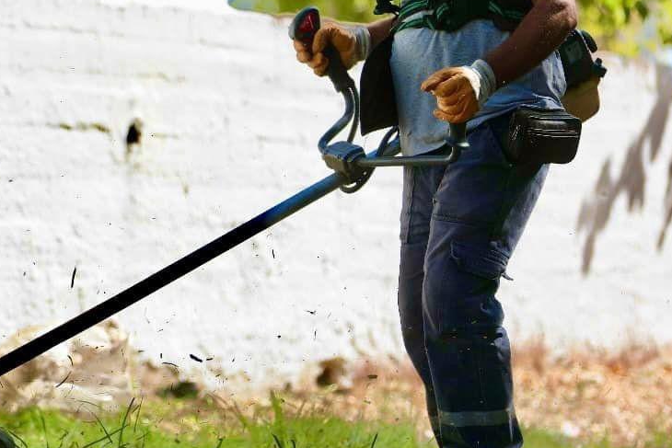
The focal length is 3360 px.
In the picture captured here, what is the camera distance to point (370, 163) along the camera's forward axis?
340 inches

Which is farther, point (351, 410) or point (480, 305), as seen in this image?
point (351, 410)

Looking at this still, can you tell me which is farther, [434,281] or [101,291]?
[101,291]

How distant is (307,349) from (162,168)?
133cm

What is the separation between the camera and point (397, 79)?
9264 mm

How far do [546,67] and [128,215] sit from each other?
4343mm

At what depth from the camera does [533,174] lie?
29.0 ft

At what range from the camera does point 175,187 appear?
13.3 metres

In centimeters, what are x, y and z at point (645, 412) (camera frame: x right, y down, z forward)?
(140, 85, 1523)

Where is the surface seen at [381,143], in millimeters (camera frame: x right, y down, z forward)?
(124, -218, 9164)

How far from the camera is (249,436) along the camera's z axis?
35.5 ft

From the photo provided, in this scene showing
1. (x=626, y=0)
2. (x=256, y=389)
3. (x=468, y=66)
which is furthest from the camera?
(x=626, y=0)

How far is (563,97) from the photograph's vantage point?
9192 mm

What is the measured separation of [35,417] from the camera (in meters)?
11.5

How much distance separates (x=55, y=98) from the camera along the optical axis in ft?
41.5

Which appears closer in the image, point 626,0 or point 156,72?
point 156,72

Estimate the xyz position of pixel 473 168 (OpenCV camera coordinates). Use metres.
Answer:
(0.36, -0.14, 8.69)

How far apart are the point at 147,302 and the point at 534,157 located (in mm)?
4635

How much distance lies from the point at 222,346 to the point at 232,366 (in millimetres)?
104

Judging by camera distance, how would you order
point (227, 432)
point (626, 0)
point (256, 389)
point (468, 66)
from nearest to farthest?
point (468, 66)
point (227, 432)
point (256, 389)
point (626, 0)

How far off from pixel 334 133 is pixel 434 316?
1.93ft

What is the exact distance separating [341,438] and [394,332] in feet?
12.8

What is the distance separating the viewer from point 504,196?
8662 millimetres
